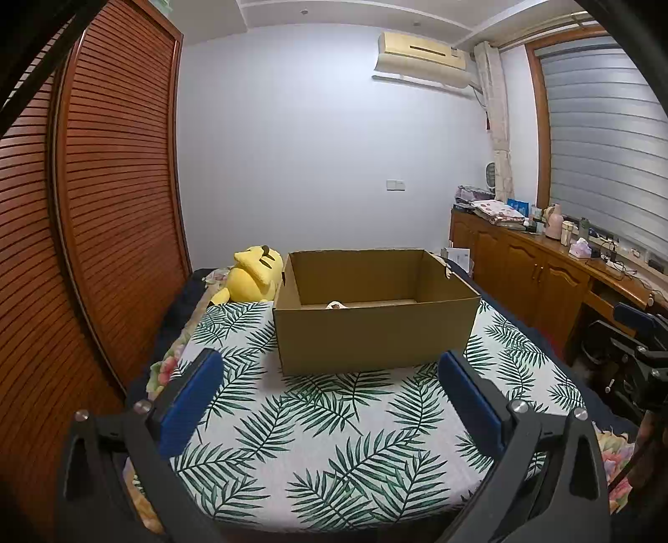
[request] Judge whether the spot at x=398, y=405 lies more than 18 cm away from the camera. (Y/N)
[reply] Y
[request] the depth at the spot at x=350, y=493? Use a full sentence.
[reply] As far as I can tell, the spot at x=350, y=493 is 20.0 cm from the camera.
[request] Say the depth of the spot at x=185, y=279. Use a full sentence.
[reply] The distance from the camera to the spot at x=185, y=279 is 114.9 cm.
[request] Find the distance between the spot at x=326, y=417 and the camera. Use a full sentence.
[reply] The scene depth at the spot at x=326, y=417 is 30.4 cm.
